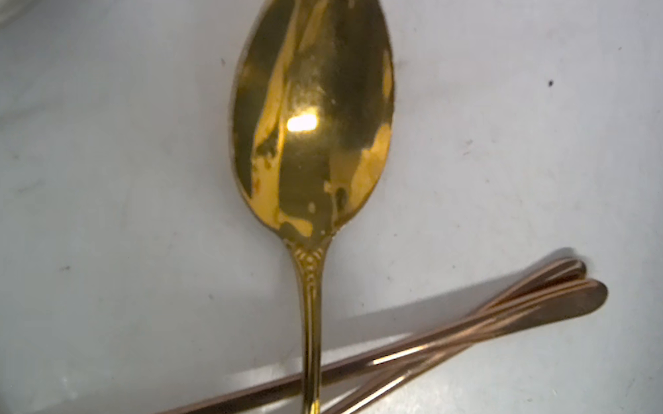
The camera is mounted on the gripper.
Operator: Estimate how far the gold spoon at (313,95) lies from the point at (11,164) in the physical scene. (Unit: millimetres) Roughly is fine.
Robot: 57
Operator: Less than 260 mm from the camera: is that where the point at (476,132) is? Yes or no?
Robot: yes
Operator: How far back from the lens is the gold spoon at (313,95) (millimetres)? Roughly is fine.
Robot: 79
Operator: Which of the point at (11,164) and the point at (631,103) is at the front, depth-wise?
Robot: point at (11,164)
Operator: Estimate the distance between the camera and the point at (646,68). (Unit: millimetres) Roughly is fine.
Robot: 127
